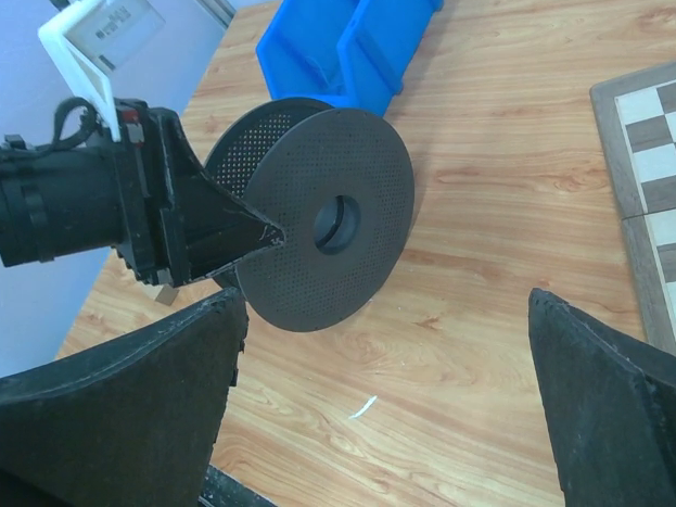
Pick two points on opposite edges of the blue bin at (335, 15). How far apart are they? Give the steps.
Physical span ≈ 19.9 cm
Edges: (256, 51), (415, 51)
Span in the image = 415 − 256 = 159 px
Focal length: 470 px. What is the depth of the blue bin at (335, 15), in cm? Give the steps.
Distance = focal length × physical span / span in the image = 470 × 19.9 / 159 = 58.8 cm
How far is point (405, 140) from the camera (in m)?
0.548
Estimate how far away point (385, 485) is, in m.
0.397
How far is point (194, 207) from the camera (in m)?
0.270
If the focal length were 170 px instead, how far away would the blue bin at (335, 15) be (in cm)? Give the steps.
Distance = focal length × physical span / span in the image = 170 × 19.9 / 159 = 21.3 cm
